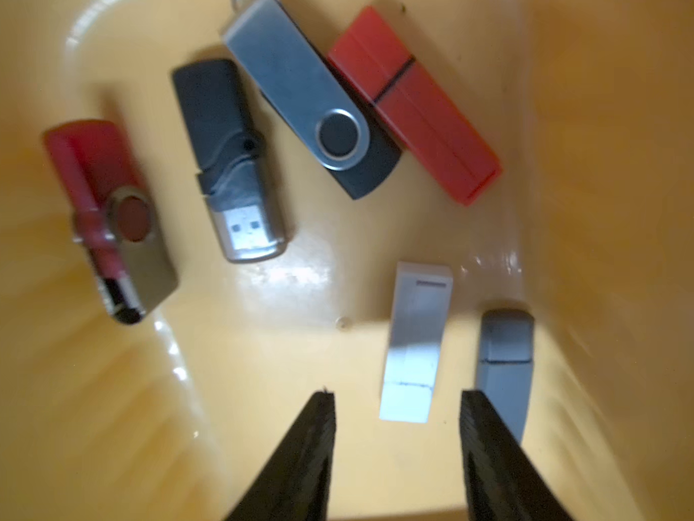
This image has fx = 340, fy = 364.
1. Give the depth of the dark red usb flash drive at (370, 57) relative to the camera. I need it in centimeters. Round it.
9 cm.
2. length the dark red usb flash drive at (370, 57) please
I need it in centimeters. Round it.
I'd put the dark red usb flash drive at (370, 57) at 5 cm.
